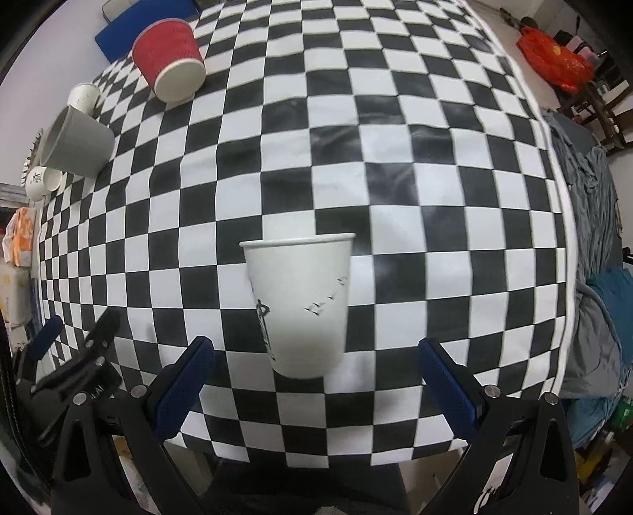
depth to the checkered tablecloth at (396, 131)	186 mm.
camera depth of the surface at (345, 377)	197 mm.
